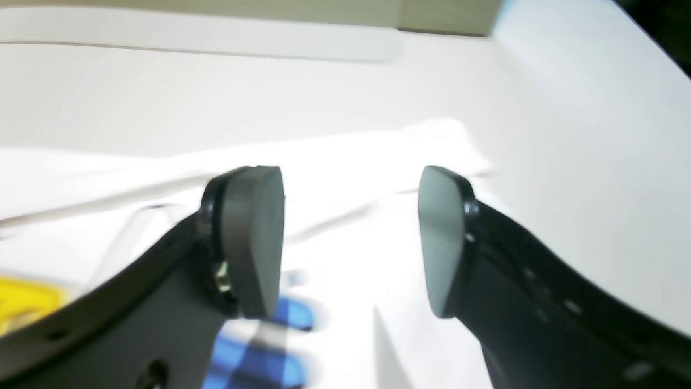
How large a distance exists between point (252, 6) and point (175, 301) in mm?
356

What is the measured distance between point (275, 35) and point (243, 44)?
34 mm

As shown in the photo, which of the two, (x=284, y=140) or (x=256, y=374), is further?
(x=284, y=140)

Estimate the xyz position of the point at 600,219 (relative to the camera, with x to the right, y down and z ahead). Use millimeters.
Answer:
(191, 19, 253)

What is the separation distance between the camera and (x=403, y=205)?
9.68 inches

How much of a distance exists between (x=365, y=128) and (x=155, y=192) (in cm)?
15.8

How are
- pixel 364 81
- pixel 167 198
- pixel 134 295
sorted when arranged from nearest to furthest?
1. pixel 134 295
2. pixel 167 198
3. pixel 364 81

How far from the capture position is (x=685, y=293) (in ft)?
0.716

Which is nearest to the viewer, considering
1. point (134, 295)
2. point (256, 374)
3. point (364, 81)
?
point (134, 295)

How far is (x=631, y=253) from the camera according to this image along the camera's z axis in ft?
0.774

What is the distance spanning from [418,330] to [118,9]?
0.389 metres

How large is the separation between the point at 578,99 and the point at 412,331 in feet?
1.027

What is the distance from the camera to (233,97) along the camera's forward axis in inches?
11.95

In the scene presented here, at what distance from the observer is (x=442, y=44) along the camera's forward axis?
1.284 ft

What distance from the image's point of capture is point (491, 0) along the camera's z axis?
36.6cm

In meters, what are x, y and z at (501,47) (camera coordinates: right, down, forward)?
(0.178, -0.167, 0.401)

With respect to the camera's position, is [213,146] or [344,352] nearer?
[344,352]

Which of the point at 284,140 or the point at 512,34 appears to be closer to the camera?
the point at 284,140

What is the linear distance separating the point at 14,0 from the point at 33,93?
0.422 ft

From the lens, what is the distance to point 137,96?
0.295m

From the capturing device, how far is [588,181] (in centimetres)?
27.9

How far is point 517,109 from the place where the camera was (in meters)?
0.332

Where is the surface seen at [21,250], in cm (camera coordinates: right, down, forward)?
(-17.4, 3.1, 20.2)
